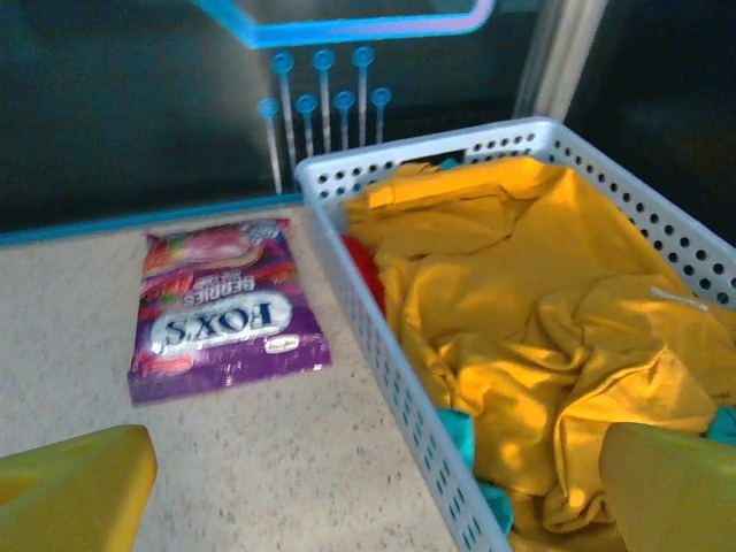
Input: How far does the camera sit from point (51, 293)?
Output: around 0.367 m
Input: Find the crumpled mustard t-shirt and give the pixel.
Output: (541, 299)
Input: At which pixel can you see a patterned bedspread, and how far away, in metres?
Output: I can't spot any patterned bedspread.
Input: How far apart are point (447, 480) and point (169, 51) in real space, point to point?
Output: around 0.377 m
